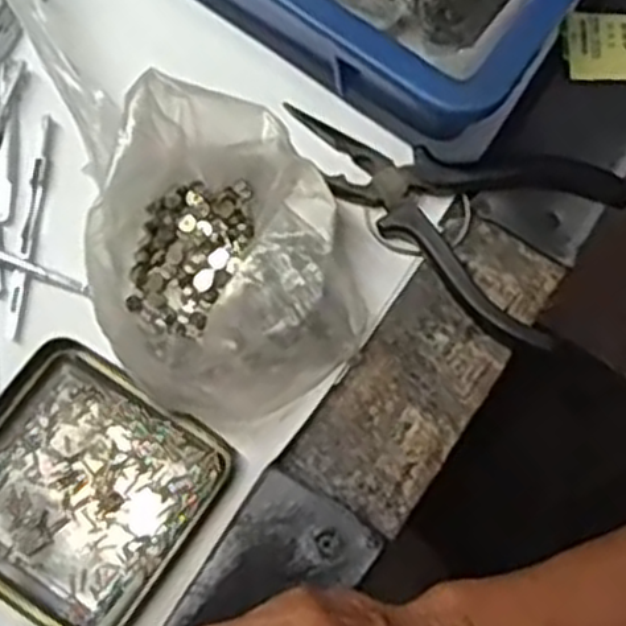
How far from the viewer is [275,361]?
398mm

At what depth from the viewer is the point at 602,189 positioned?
1.394ft

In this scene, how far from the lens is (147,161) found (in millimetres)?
391

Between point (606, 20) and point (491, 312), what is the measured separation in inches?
6.16

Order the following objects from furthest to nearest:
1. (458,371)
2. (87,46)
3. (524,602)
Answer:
(87,46)
(458,371)
(524,602)

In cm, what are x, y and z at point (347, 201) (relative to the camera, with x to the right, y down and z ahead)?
(1.5, -4.9, 43.4)

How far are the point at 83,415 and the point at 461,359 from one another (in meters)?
0.161

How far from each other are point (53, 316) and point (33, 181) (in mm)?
62

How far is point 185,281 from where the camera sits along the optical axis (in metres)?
0.426

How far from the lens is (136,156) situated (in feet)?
1.271

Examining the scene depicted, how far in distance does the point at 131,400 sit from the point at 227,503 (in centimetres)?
6.0

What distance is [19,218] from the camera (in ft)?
1.434

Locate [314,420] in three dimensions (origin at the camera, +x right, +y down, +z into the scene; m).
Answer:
(0.001, 0.045, 0.411)

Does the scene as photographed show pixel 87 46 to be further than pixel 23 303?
Yes

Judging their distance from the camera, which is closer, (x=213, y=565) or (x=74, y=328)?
(x=213, y=565)

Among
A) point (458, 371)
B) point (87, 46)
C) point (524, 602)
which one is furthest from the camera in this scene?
point (87, 46)

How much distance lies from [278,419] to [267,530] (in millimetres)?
47

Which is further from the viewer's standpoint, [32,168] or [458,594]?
[32,168]

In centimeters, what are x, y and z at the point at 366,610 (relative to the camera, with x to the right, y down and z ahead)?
(2.0, 10.9, 35.8)

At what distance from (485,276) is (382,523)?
117 millimetres

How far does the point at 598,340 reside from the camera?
1.123m

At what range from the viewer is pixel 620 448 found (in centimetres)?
46.8

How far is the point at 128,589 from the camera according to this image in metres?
0.387
